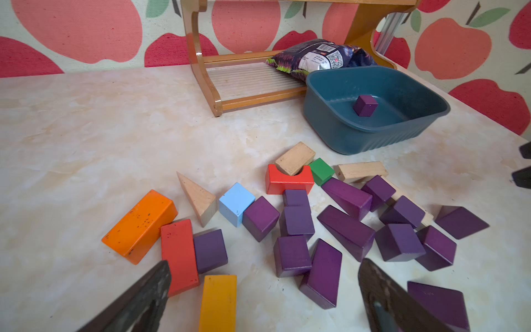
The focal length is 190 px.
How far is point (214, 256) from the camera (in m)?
0.182
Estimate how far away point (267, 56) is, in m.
0.483
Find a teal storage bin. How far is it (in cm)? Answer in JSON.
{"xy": [359, 138], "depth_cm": 27.2}
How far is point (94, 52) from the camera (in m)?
0.389
